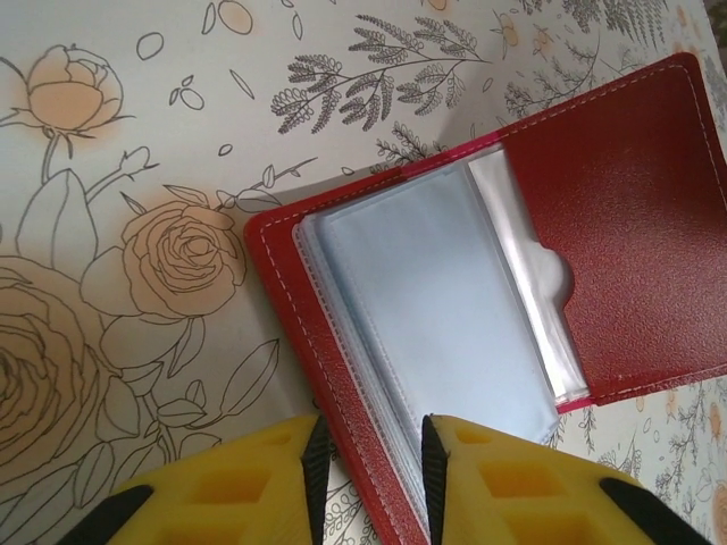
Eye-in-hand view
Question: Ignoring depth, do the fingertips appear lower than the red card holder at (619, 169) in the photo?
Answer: Yes.

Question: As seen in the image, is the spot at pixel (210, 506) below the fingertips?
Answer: Yes.

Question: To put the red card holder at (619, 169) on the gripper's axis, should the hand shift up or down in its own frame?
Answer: Up.

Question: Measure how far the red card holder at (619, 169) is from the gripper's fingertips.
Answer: Roughly 109 millimetres.

